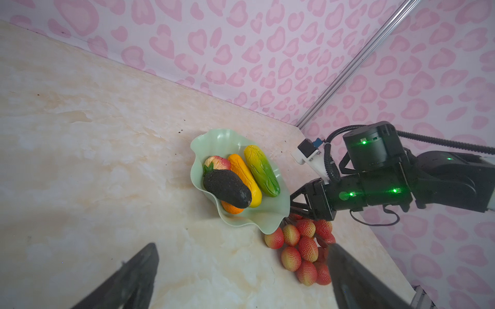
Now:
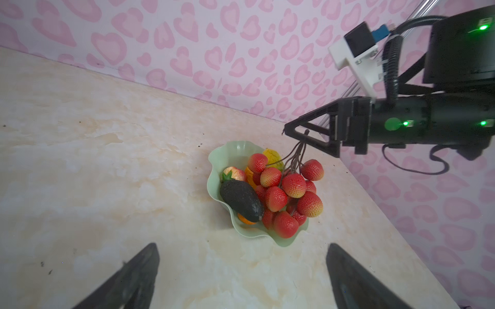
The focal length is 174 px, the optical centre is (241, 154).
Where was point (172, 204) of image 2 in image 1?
[148, 190]
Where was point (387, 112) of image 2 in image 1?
moved
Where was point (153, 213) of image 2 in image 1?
[126, 199]
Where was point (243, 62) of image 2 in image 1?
[228, 49]
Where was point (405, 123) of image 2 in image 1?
moved
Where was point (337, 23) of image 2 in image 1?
[321, 20]
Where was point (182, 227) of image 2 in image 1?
[159, 214]
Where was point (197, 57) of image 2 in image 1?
[180, 39]
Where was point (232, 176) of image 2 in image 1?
[214, 167]
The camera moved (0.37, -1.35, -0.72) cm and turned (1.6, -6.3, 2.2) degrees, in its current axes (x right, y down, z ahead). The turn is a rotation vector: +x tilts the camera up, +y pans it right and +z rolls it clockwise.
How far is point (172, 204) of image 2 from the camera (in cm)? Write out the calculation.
Match in image 1: (148, 190)
Lens distortion: small
With the camera's turn undone = (148, 190) rotated by (-1.6, 6.3, -2.2) degrees = (172, 196)
Shift in y = 196 - 204 = -8 px, too small to triangulate
Depth by eye ≈ 30.2 cm
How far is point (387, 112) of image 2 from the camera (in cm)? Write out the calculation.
Match in image 1: it moved, so can't triangulate
Depth by eye ≈ 21.0 cm
